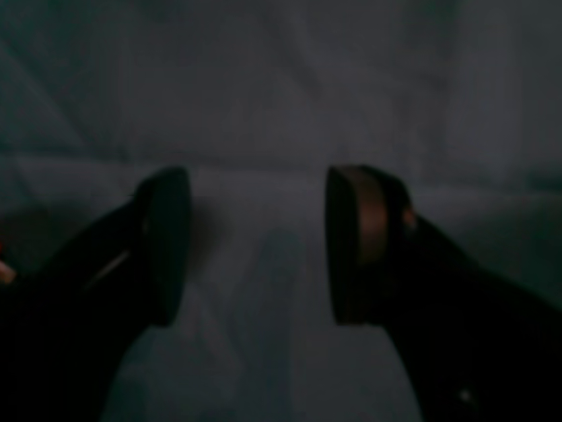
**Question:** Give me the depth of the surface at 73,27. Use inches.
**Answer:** Depth: 6 inches.

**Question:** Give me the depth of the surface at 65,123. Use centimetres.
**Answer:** It's 15 centimetres away.

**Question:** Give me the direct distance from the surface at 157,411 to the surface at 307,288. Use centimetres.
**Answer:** I'd say 9 centimetres.

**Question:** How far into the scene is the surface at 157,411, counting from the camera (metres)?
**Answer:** Close to 0.17 metres.

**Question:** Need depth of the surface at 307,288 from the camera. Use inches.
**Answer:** About 6 inches.

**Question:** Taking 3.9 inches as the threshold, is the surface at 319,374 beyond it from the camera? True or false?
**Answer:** true

